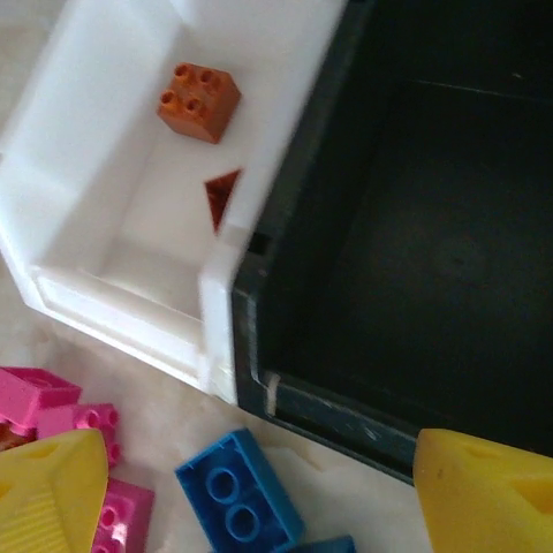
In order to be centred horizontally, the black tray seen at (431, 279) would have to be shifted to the left.
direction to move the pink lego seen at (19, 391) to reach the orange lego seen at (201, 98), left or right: right
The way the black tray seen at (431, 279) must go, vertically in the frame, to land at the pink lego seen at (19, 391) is down.
